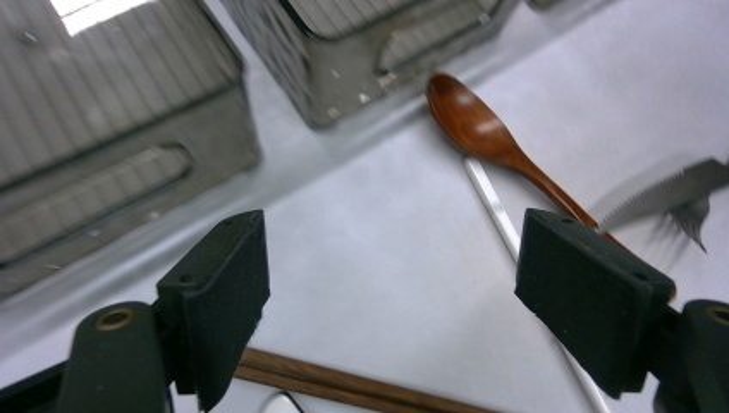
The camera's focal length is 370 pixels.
- measured depth of the spot at (x=432, y=52) (metres): 0.206
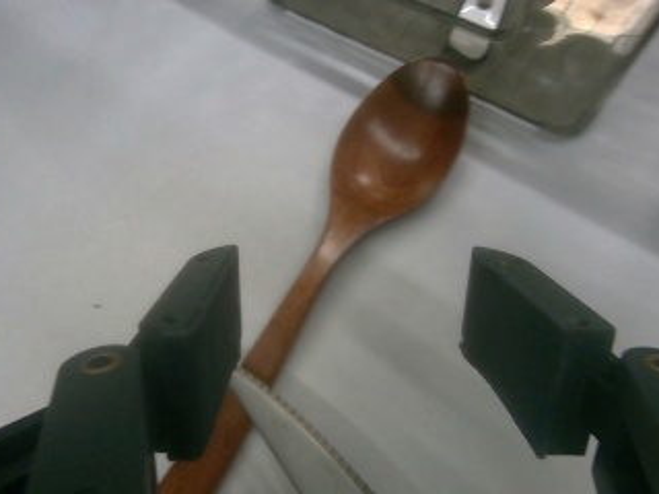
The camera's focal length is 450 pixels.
- measured depth of the spot at (x=464, y=369) (metres): 0.142
